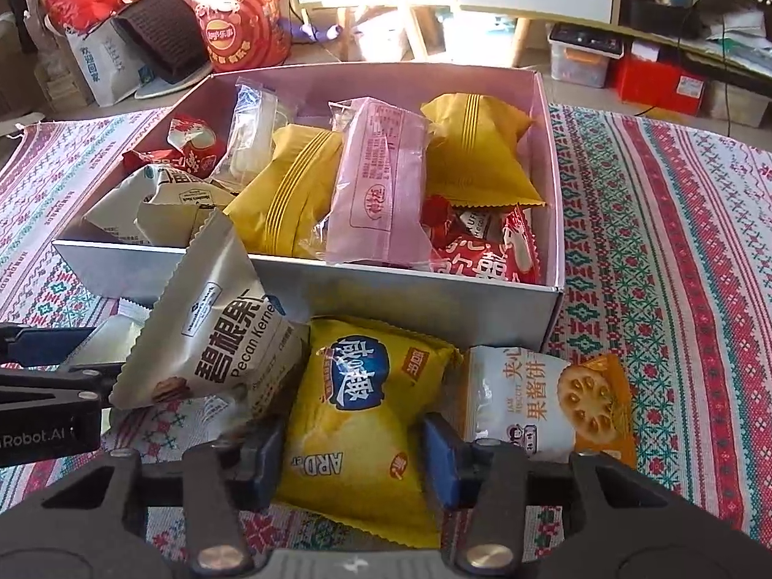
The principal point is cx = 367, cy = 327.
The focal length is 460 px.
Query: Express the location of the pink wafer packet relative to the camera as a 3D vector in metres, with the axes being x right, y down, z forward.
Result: (0.007, -0.036, 0.164)
